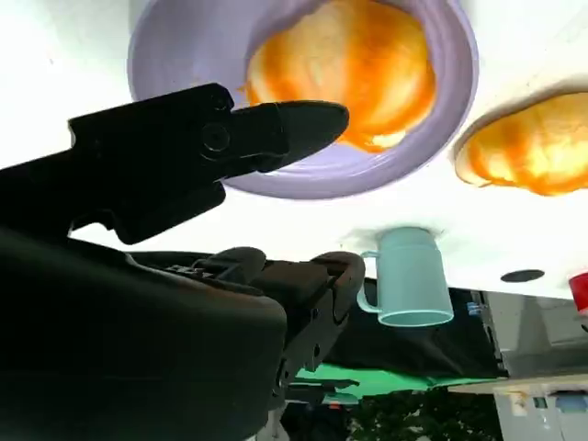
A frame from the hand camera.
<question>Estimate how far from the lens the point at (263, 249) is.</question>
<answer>It's about 45.6 centimeters away.</answer>
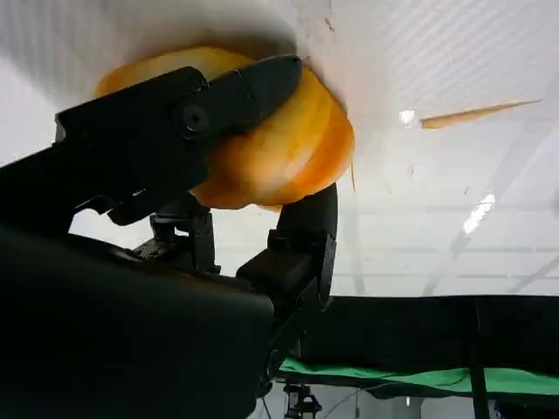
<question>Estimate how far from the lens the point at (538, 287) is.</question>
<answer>It's about 37.1 centimeters away.</answer>
